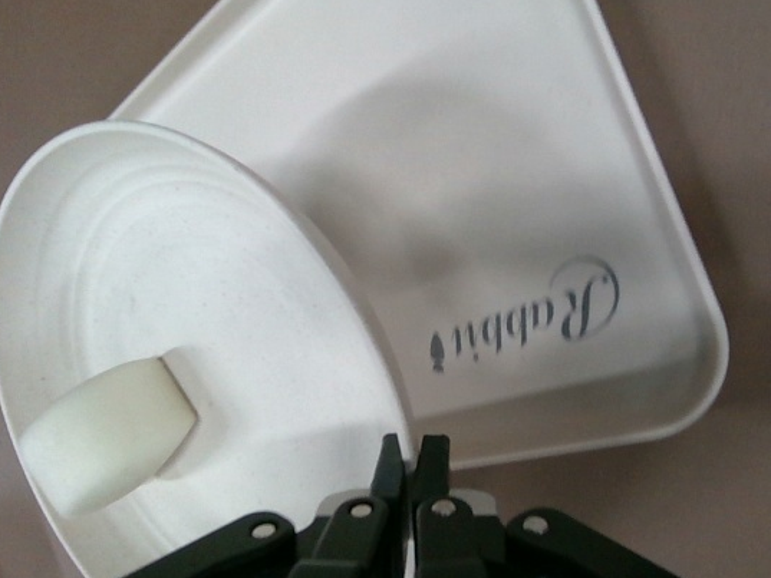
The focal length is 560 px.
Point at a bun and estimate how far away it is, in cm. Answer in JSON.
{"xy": [106, 438], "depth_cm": 19.7}
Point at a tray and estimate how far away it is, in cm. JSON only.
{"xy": [464, 132], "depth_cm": 20.5}
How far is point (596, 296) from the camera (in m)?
0.194
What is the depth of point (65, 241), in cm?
20.8
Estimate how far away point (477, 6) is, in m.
0.193
